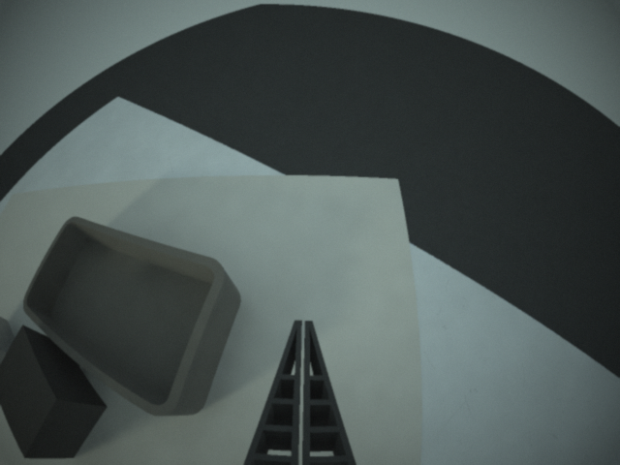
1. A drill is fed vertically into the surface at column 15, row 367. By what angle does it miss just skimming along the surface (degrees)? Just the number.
90
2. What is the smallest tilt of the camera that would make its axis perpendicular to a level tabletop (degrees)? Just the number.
34
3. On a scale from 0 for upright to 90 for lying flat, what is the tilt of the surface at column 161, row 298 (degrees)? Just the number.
90
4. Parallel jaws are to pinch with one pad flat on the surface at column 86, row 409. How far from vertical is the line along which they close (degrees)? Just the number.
89
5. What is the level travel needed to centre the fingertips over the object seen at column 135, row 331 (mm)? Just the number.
134
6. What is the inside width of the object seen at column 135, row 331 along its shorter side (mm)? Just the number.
80
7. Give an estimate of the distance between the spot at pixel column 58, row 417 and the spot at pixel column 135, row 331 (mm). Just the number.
81
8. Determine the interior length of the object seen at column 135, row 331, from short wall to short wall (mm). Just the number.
156
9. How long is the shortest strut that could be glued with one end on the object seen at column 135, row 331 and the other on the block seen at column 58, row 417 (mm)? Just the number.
4
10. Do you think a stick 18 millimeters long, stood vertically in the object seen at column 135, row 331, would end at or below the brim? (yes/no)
Yes
